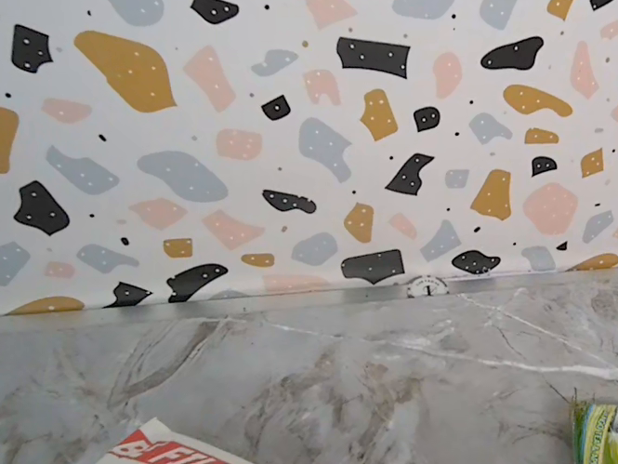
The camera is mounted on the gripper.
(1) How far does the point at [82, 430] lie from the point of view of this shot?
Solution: Around 49.1 centimetres
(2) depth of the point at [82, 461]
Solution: Around 47.2 centimetres
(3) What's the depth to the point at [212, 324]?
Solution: Around 55.5 centimetres
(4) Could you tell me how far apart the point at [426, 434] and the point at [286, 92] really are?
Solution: Around 25.8 centimetres
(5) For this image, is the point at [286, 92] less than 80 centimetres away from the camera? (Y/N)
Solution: Y
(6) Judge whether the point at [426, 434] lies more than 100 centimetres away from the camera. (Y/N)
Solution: N
